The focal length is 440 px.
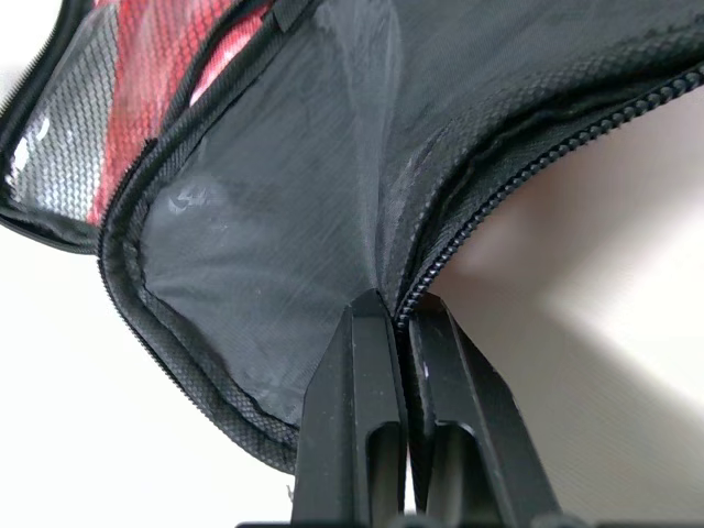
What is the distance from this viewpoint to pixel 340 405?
63mm

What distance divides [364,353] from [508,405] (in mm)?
23

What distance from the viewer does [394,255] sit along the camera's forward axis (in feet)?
0.27

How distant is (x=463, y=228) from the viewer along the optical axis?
0.244 feet

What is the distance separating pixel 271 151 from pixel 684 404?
0.12 metres

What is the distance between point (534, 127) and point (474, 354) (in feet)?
0.12

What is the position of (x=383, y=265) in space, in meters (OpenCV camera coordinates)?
(0.008, 0.000, 0.091)

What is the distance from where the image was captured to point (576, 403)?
0.09 meters

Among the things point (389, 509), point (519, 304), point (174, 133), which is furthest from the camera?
point (174, 133)

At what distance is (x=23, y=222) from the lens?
7.28 inches

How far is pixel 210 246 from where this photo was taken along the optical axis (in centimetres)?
12.7

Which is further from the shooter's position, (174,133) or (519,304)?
(174,133)

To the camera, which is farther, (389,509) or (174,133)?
(174,133)

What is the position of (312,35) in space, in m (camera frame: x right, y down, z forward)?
(-0.011, -0.074, 0.141)

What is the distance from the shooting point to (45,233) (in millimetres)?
183

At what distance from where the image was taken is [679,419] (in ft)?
0.28

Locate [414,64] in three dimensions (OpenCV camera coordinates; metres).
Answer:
(0.018, -0.052, 0.113)

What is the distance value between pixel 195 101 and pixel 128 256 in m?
0.06

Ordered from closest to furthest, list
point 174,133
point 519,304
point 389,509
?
point 389,509 < point 519,304 < point 174,133

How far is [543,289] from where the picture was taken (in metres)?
0.10

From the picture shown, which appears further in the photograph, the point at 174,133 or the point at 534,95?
the point at 174,133
